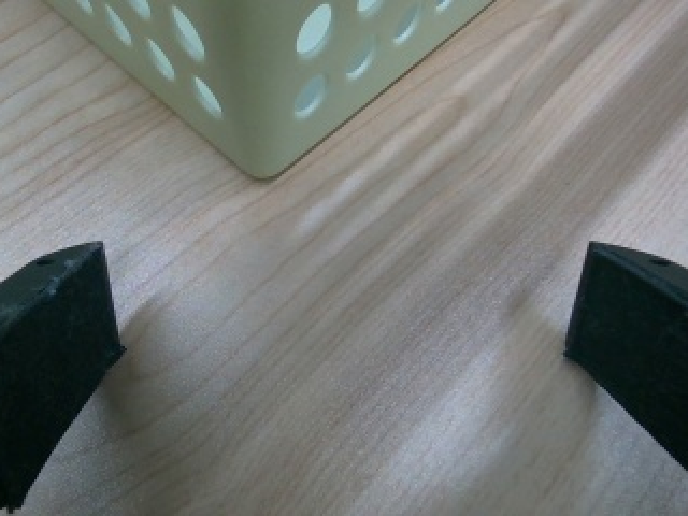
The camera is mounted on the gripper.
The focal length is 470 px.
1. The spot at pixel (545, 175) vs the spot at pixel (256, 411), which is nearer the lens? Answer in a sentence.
When the spot at pixel (545, 175) and the spot at pixel (256, 411) are compared by distance to the camera, the closer is the spot at pixel (256, 411).
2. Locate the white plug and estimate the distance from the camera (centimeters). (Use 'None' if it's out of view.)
None
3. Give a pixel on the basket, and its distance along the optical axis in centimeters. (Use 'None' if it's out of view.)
(278, 74), 9.3 cm
